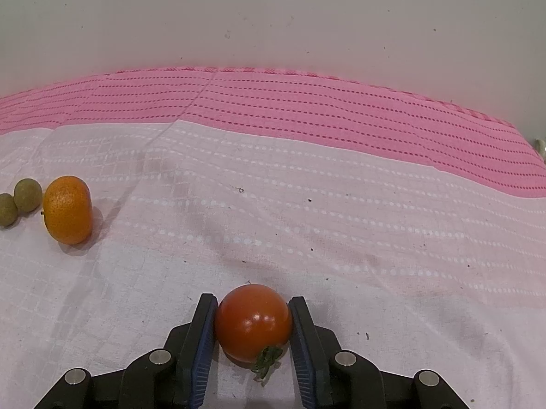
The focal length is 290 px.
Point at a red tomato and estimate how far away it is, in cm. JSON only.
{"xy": [253, 322], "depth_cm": 9.8}
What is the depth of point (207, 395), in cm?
10.2
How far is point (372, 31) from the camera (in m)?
0.257
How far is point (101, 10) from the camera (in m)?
0.260
